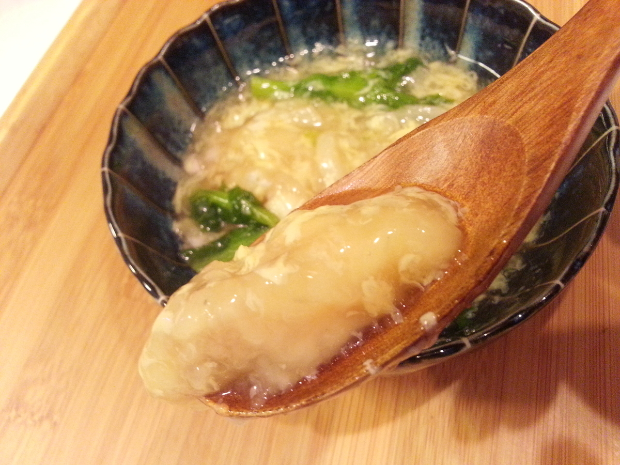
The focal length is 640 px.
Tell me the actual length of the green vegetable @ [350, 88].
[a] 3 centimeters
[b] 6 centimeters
[b] 6 centimeters
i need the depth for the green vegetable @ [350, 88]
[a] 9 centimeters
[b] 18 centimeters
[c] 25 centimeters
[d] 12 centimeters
[b] 18 centimeters
